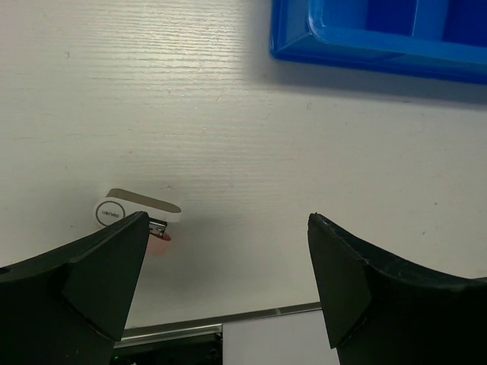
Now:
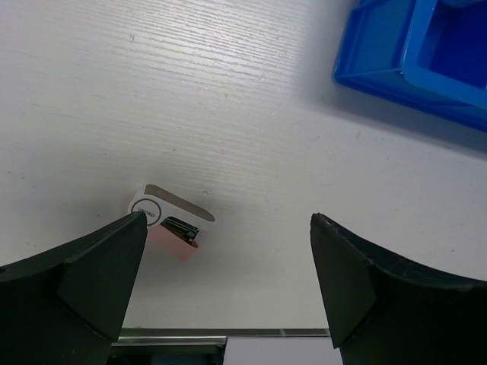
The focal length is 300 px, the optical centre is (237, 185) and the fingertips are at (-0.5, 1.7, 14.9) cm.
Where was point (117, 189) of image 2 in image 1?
[82, 198]
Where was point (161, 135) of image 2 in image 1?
[115, 140]
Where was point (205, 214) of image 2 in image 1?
[170, 207]
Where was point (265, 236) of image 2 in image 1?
[237, 220]
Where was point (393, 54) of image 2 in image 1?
[305, 18]
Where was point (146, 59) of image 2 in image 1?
[85, 72]
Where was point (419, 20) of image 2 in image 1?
out of view
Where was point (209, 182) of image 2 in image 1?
[171, 177]
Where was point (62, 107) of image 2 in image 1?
[16, 130]
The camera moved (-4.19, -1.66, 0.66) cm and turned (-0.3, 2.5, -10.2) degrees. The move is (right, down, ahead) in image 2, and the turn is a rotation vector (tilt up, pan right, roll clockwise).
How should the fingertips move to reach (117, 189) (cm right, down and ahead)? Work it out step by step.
Match in image 1: (82, 198)
Lens distortion: small
Corrected for the turn = (82, 198) rotated by (0.3, -2.5, 10.2) degrees = (65, 167)
Disparity in x = 65 − 117 = -52 px
Pixels from centre = 65 − 237 = -172 px
Depth = (focal length × move right − pixels from centre × move ahead) ÷ disparity = (300 × (-4.19) − (-172) × 0.66) ÷ (-52) = (-1257 − (-113.52)) ÷ (-52) = -1143.48 ÷ (-52) = 22.0 cm
Right of the camera = (x − centre x) × depth ÷ focal length = (117 − 237) × 22.0 ÷ 300 = -8.8 cm
Down from the camera = (y − centre y) × depth ÷ focal length = (189 − 185) × 22.0 ÷ 300 = 0.3 cm
Offset = (right, down, depth) − fingertips = (-8.8, 0.3, 22.0) − (-0.5, 1.7, 14.9) = (-8.3, -1.4, 7.1) cm
Between the fingers? no
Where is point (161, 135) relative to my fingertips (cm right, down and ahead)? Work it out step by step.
Match in image 1: (115, 140)
Lens distortion: small
Corrected for the turn = (115, 140) rotated by (0.3, -2.5, 10.2) degrees = (110, 115)
Disparity in x = 110 − 161 = -51 px
Pixels from centre = 110 − 237 = -127 px
Depth = (focal length × move right − pixels from centre × move ahead) ÷ disparity = (300 × (-4.19) − (-127) × 0.66) ÷ (-51) = (-1257 − (-83.82)) ÷ (-51) = -1173.18 ÷ (-51) = 23.0 cm
Right of the camera = (x − centre x) × depth ÷ focal length = (161 − 237) × 23.0 ÷ 300 = -5.8 cm
Down from the camera = (y − centre y) × depth ÷ focal length = (135 − 185) × 23.0 ÷ 300 = -3.8 cm
Offset = (right, down, depth) − fingertips = (-5.8, -3.8, 23.0) − (-0.5, 1.7, 14.9) = (-5.3, -5.5, 8.1) cm
Between the fingers? no
